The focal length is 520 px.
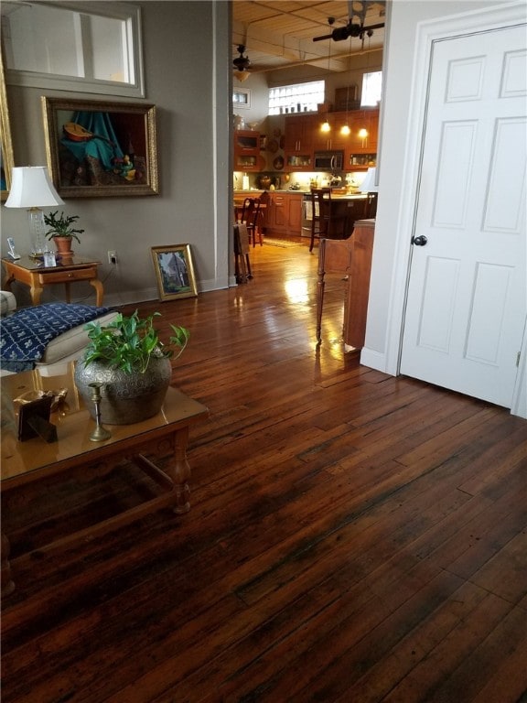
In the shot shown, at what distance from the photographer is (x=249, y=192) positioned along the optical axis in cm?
1063

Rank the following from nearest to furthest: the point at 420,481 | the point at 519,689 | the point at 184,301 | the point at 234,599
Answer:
the point at 519,689 < the point at 234,599 < the point at 420,481 < the point at 184,301

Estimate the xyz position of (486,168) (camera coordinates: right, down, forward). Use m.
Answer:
(1.24, -1.02, 2.91)

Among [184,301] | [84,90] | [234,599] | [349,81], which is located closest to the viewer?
[234,599]

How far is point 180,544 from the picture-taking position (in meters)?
1.98

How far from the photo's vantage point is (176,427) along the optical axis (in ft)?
6.37

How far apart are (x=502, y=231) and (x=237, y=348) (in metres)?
2.06

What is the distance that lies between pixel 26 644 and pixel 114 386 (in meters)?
0.81

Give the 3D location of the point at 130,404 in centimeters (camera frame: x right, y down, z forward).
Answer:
(-47, 19, 185)

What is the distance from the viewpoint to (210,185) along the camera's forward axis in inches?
225

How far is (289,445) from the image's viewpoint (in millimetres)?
2684

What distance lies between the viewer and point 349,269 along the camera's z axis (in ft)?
12.8

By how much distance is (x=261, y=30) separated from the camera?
8.45 meters

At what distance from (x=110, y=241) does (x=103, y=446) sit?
3.76m

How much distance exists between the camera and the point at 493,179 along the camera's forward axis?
289cm

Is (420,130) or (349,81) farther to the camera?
(349,81)

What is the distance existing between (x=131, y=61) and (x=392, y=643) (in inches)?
201

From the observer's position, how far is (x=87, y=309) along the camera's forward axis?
10.4ft

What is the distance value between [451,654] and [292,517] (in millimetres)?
769

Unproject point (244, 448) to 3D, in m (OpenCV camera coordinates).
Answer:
(-0.10, 0.49, 2.65)

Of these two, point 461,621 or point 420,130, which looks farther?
point 420,130

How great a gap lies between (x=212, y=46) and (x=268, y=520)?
496 cm

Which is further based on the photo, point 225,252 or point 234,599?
point 225,252
